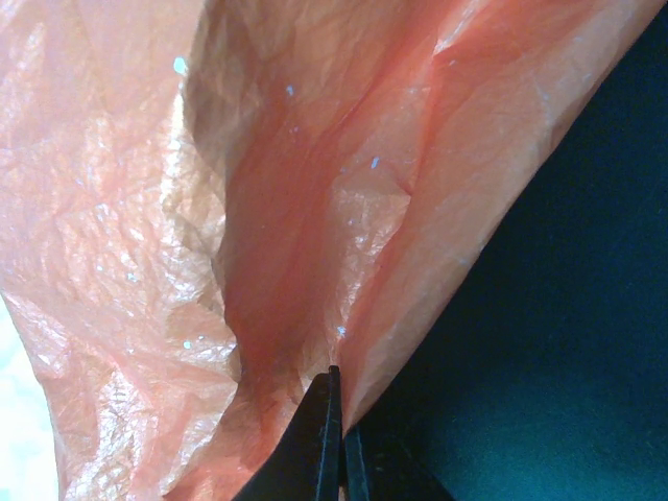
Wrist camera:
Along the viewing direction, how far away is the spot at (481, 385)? Maybe 10.5cm.
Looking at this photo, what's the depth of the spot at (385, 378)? That's 8.8cm.
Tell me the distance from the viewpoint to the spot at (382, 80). It's about 11.1cm away.
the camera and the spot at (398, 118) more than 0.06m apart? Yes
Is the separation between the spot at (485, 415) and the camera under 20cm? Yes
